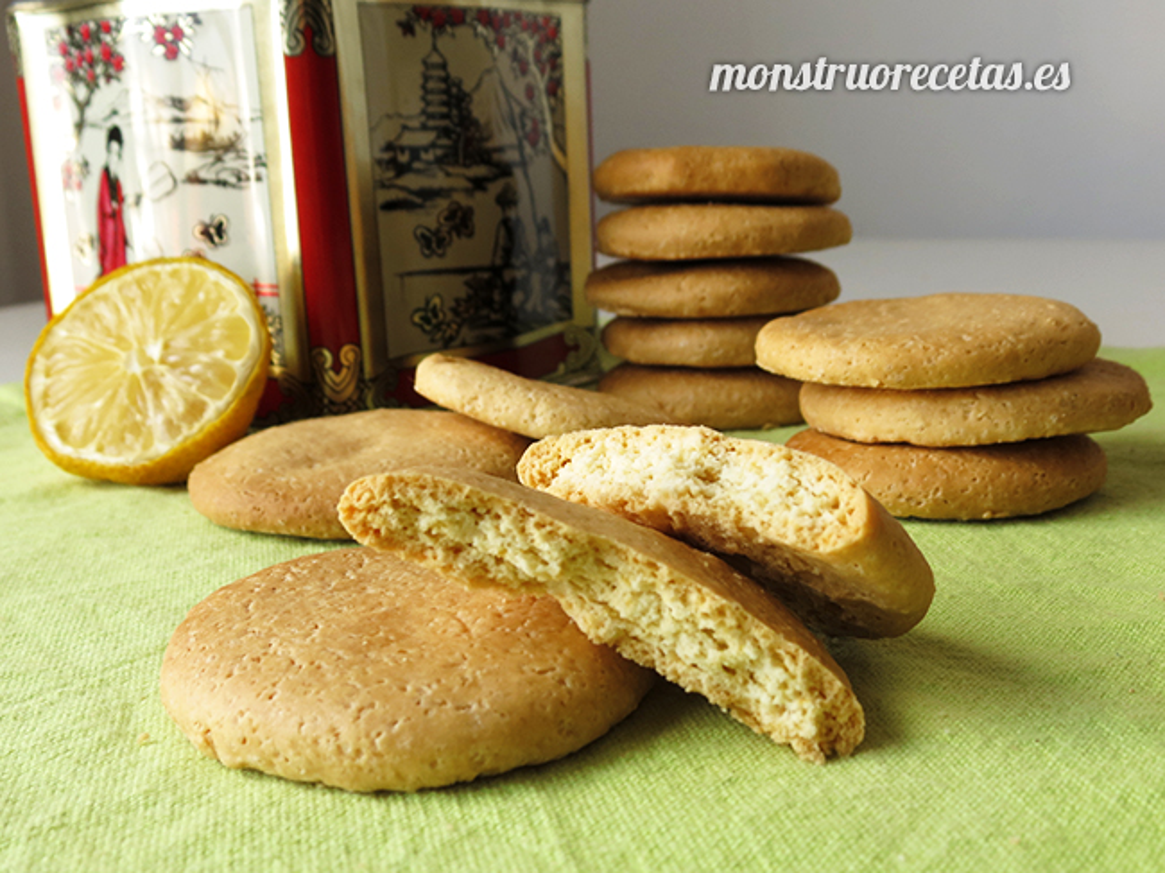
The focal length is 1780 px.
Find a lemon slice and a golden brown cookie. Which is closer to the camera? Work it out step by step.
Lemon slice: pixel (149, 371), depth ≈ 37.3 cm
Golden brown cookie: pixel (621, 594), depth ≈ 25.2 cm
Comparison: 25.2 < 37.3
Answer: golden brown cookie
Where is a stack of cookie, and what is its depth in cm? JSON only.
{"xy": [957, 398], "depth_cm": 33.5}
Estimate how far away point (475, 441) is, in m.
0.36
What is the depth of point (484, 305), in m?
0.44
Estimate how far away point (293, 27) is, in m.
0.39
